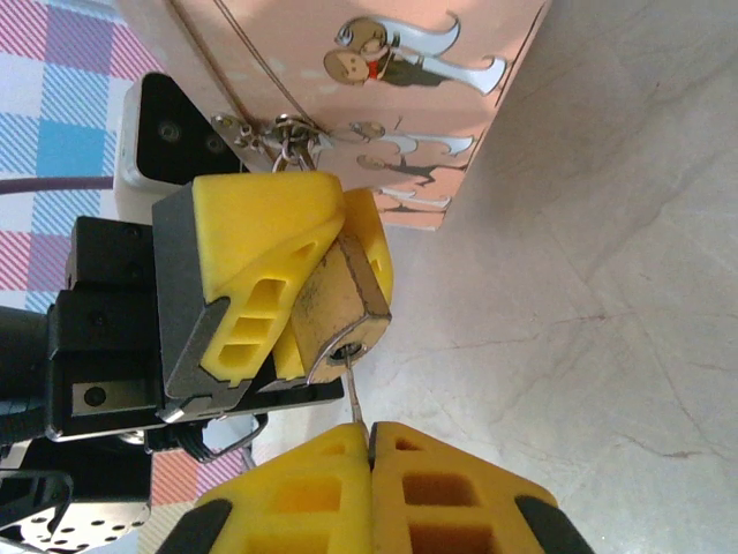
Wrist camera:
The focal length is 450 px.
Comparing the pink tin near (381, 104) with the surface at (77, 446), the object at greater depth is the surface at (77, 446).
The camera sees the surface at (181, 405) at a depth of 129 millimetres.
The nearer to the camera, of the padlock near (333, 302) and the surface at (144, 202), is the padlock near (333, 302).
